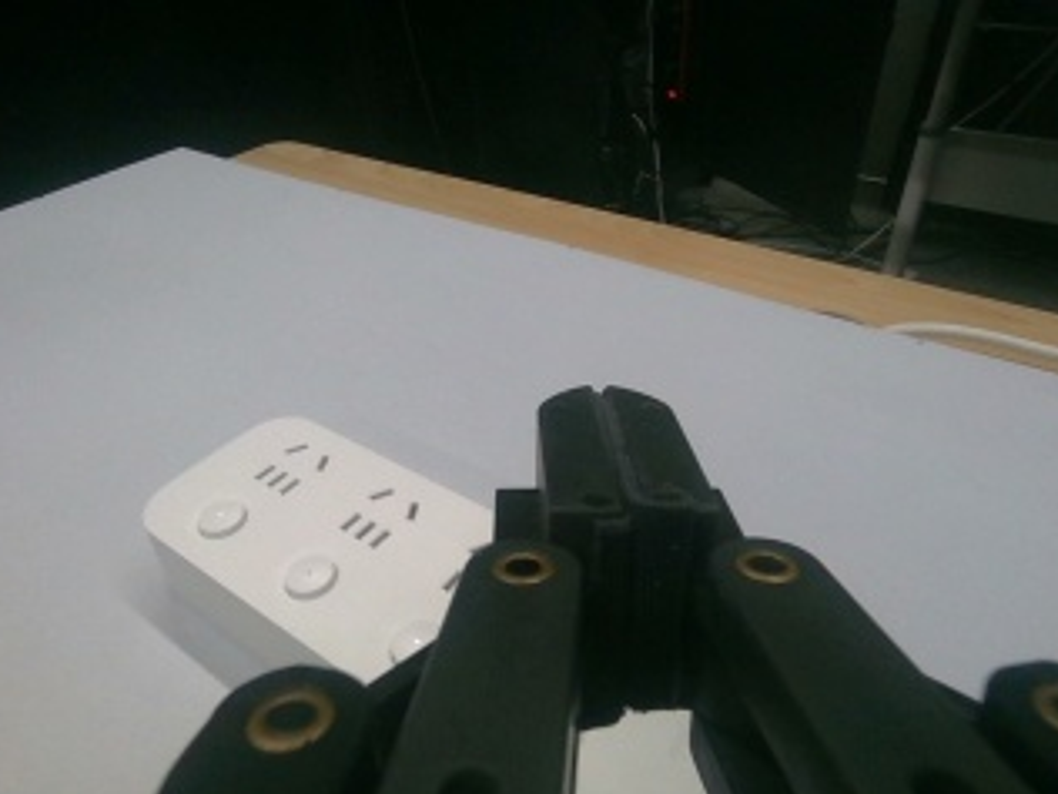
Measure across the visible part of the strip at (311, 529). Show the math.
True span ≈ 7.4 cm
Endpoints: (255, 646), (354, 444)
Apparent span = √((354 − 255)² + (646 − 444)²) = 225 px
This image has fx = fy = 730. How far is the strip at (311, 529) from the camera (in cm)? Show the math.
Distance from the camera = focal length × true span / apparent span = 730 × 7.4 / 225 = 24.0 cm
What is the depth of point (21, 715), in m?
0.22
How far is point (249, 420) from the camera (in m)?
0.33
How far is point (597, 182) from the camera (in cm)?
170.1
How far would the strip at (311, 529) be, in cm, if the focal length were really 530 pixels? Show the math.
Distance from the camera = focal length × true span / apparent span = 530 × 7.4 / 225 = 17.4 cm
